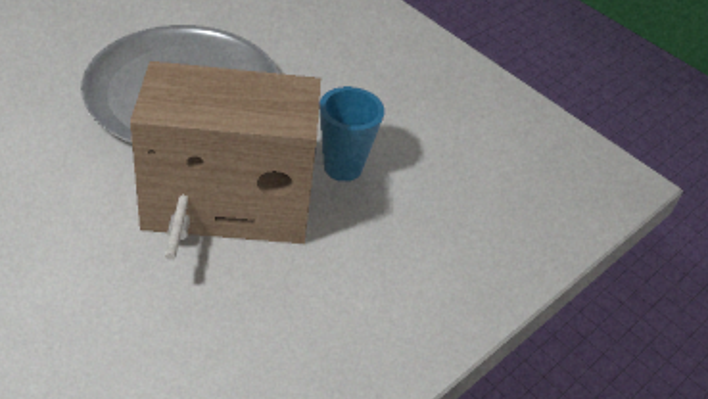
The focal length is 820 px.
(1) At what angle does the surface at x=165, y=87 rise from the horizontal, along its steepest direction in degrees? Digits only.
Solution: 0
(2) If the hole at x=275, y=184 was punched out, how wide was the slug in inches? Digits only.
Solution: 0.9
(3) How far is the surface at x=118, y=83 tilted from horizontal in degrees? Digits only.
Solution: 2
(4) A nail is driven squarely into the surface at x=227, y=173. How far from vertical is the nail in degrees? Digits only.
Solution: 90
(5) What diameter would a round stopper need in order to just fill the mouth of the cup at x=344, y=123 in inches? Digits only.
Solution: 1.5
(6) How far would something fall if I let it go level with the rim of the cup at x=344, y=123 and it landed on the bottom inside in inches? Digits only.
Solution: 2.3
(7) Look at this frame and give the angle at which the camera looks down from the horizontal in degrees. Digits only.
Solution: 46
